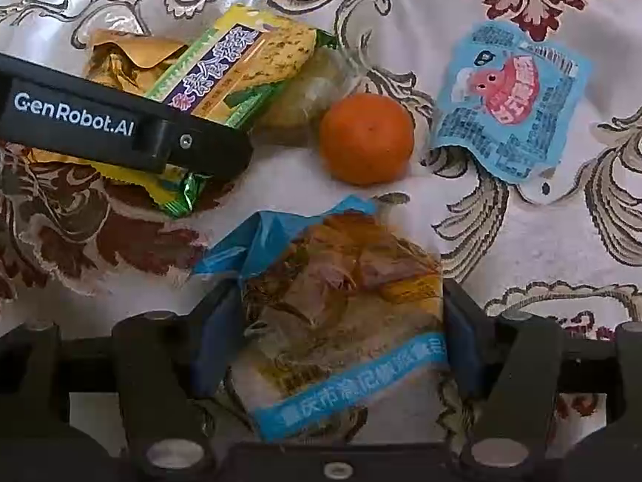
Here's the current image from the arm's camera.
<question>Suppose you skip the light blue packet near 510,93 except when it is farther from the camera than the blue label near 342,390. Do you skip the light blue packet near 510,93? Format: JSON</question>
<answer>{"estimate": "no"}</answer>
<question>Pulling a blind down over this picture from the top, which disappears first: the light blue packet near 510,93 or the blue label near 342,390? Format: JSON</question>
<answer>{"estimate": "the light blue packet"}</answer>
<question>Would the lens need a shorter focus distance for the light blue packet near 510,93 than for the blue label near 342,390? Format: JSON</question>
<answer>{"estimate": "no"}</answer>
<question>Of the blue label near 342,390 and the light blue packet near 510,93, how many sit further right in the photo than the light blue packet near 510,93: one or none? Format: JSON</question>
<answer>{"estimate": "none"}</answer>
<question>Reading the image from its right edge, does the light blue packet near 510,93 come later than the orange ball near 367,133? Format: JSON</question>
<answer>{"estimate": "no"}</answer>
